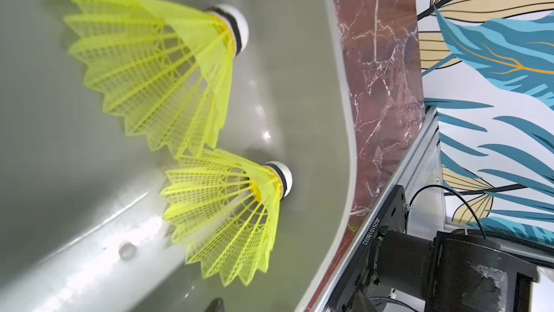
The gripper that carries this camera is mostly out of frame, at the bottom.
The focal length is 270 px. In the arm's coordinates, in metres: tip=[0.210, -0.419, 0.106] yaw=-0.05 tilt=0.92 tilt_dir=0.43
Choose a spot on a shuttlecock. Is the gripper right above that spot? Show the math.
Shuttlecock: pixel (230, 215)
Where the gripper would land: (173, 243)
Gap right in the picture ≈ 0.035 m
Gap up in the picture ≈ 0.008 m
Picture right, in the arm's axes = (cos(yaw), sin(yaw)) = (cos(-0.05), sin(-0.05)) = (0.999, -0.050)
Picture up, in the arm's axes = (-sin(yaw), cos(yaw)) = (0.050, 0.999)
Move = gap right * picture right + gap up * picture up = 0.035 * (0.999, -0.050) + 0.008 * (0.050, 0.999) = (0.035, 0.006) m
New position = tip + move = (0.210, -0.419) + (0.035, 0.006) = (0.245, -0.413) m
Distance to move = sqrt(0.035^2 + 0.006^2) = 0.036 m
Lined up (within 0.02 m)? 0.036 >= 0.02, so no
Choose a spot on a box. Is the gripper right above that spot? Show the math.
Box: pixel (7, 166)
Where the gripper would land: (173, 243)
Gap right in the picture ≈ -0.060 m
Gap up in the picture ≈ 0.046 m
Picture right, in the arm's axes = (cos(yaw), sin(yaw)) = (cos(-0.05), sin(-0.05)) = (0.999, -0.050)
Picture up, in the arm's axes = (-sin(yaw), cos(yaw)) = (0.050, 0.999)
Move = gap right * picture right + gap up * picture up = -0.060 * (0.999, -0.050) + 0.046 * (0.050, 0.999) = (-0.058, 0.049) m
New position = tip + move = (0.210, -0.419) + (-0.058, 0.049) = (0.152, -0.370) m
Distance to move = sqrt((-0.058)^2 + 0.049^2) = 0.076 m
Lined up (within 0.02 m)? 0.076 >= 0.02, so no
